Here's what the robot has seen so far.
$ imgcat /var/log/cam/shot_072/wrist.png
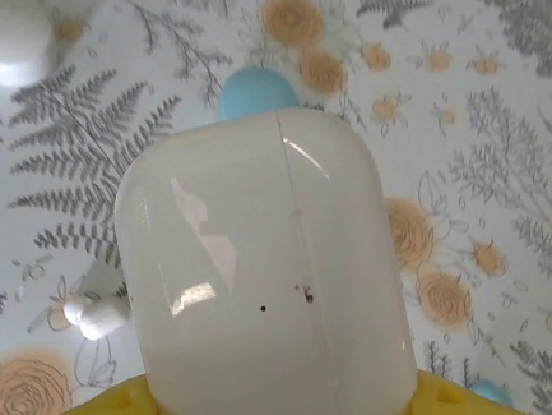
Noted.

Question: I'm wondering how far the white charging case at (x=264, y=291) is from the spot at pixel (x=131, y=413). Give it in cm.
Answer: Approximately 2.8cm.

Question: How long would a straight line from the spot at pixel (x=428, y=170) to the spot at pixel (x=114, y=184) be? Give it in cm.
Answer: Approximately 17.5cm.

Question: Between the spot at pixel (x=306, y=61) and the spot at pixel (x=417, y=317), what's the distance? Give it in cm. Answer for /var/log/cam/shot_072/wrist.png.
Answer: Approximately 16.0cm.

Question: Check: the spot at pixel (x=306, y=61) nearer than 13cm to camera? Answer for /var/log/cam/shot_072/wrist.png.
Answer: No.

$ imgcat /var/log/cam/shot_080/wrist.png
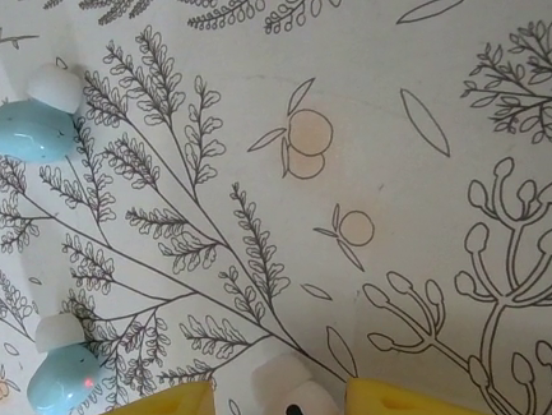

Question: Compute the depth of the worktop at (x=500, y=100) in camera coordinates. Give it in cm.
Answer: Approximately 8.1cm.

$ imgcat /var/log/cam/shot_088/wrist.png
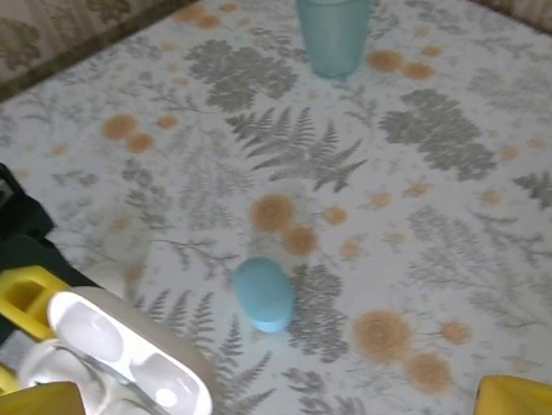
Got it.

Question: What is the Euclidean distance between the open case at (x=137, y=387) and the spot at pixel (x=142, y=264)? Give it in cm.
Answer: Approximately 29.5cm.

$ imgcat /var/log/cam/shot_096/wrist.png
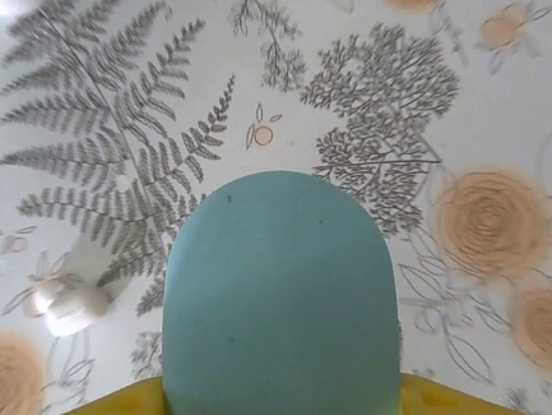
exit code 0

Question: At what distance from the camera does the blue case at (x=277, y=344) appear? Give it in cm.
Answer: Approximately 8.0cm.

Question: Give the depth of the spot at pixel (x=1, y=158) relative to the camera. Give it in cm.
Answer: Approximately 20.1cm.

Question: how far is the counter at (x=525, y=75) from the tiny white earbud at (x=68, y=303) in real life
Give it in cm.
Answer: Approximately 19.2cm.

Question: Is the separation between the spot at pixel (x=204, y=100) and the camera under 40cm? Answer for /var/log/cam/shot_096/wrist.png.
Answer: Yes.

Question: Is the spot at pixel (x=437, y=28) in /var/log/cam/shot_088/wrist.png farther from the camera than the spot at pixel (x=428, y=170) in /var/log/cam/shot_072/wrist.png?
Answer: Yes.

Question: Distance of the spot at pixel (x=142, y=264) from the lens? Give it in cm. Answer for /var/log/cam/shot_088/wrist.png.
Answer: Approximately 43.5cm.

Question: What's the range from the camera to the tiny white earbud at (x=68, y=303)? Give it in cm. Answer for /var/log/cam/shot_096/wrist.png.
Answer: Approximately 17.5cm.

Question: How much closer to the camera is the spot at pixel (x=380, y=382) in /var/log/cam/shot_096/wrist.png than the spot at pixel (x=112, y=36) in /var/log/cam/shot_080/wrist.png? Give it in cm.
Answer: 3.4cm.

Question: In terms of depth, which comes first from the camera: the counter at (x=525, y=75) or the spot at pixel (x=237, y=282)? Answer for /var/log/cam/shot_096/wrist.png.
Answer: The spot at pixel (x=237, y=282).

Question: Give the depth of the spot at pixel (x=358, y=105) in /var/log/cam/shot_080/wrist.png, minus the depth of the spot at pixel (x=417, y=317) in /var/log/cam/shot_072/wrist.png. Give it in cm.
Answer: -16.2cm.

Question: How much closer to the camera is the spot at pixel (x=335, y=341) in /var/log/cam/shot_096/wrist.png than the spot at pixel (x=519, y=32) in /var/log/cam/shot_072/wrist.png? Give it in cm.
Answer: 27.0cm.

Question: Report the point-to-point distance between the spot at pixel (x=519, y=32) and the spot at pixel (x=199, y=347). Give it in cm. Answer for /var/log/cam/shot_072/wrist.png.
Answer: Approximately 36.1cm.

